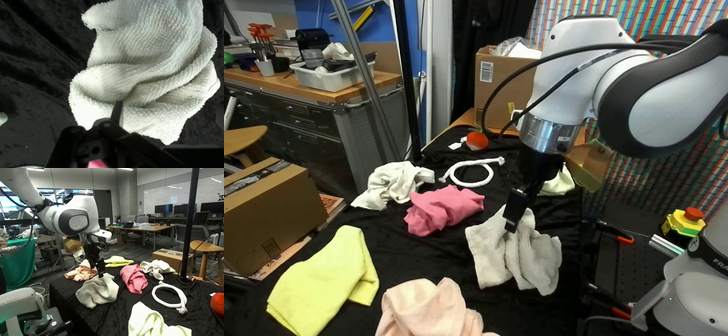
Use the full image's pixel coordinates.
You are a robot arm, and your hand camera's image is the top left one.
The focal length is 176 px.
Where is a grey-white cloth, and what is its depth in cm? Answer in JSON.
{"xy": [146, 58], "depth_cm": 20.3}
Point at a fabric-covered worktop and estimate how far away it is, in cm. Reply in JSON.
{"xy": [31, 58], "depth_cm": 24.7}
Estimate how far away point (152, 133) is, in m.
0.209
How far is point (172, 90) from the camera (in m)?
0.220
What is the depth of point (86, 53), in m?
0.252
